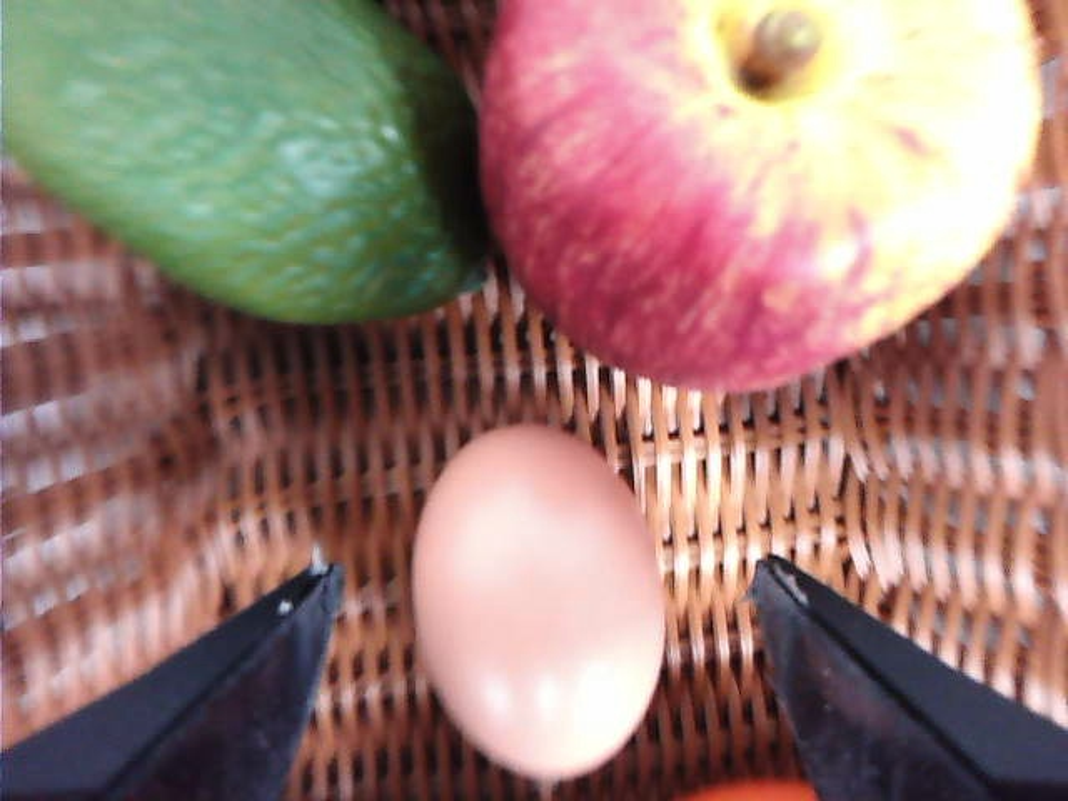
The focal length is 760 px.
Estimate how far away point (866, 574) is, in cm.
15.6
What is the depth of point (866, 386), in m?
0.149
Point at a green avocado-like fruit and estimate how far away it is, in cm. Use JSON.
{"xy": [236, 159], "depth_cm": 9.5}
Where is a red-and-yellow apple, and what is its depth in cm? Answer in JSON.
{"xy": [760, 176], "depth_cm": 7.9}
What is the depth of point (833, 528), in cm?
15.8
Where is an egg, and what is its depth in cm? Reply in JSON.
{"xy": [538, 598], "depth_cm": 11.7}
